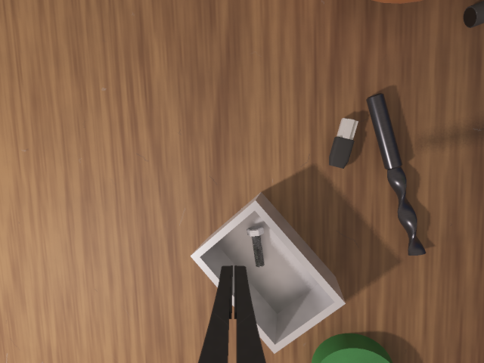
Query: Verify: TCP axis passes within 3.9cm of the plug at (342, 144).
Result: No
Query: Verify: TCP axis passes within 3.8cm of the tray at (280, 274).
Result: No
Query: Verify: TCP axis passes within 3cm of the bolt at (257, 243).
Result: No
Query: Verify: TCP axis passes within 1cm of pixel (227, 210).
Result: No
